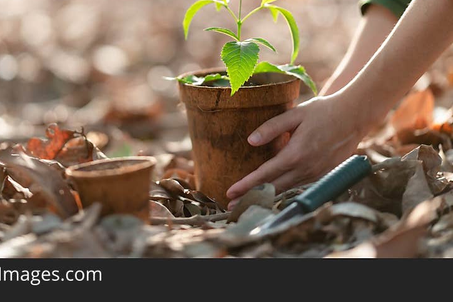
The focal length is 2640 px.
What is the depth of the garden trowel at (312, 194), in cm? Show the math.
Edges: (260, 234), (367, 156)
Actual size ~ 12.9 cm
Apparent size = sqrt((367 - 260)**2 + (234 - 156)**2) = 132 px
Depth = focal length * actual size / apparent size = 2640 * 12.9 / 132 = 258.0 cm
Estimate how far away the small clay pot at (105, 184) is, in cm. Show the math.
Edges: (66, 175), (153, 175)
Actual size ~ 8.4 cm
Apparent size = 153 - 66 = 87 px
Depth = focal length * actual size / apparent size = 2640 * 8.4 / 87 = 254.9 cm
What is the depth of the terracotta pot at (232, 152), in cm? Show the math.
Edges: (226, 86), (226, 207)
Actual size ~ 12.4 cm
Apparent size = 207 - 86 = 121 px
Depth = focal length * actual size / apparent size = 2640 * 12.4 / 121 = 270.5 cm
